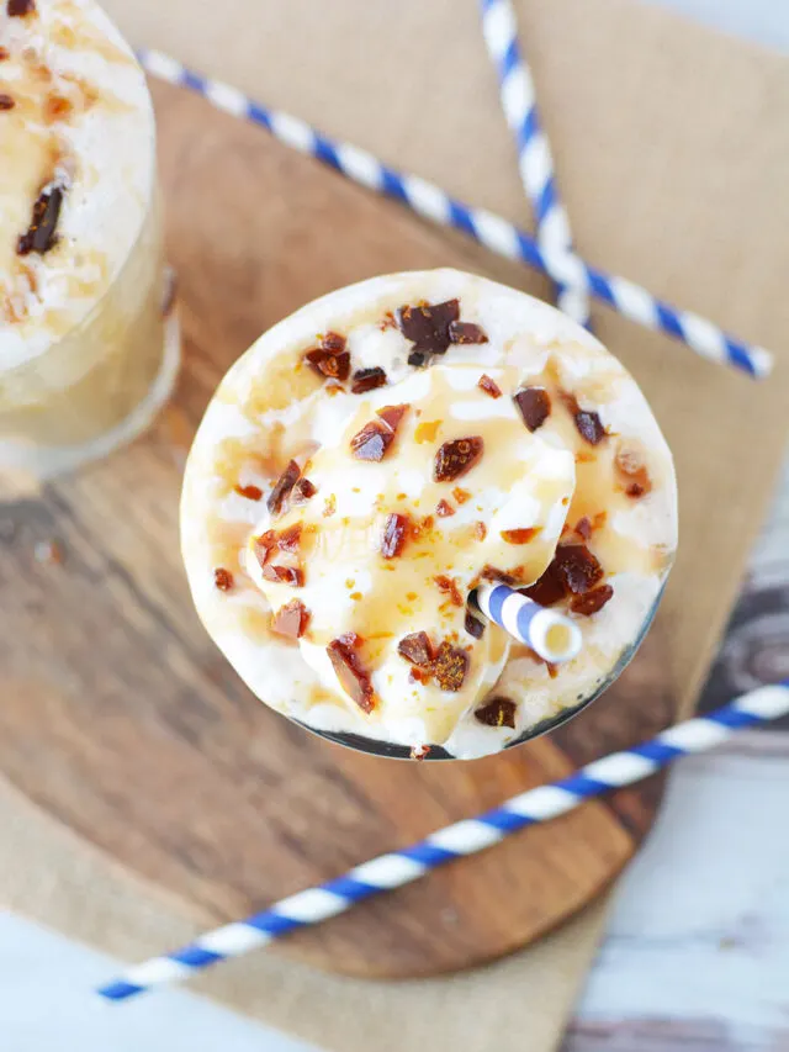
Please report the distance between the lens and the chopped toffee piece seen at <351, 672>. It's 11.3 in away.
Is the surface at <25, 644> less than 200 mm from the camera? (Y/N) N
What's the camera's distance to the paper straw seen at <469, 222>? 15.6 in, roughly.
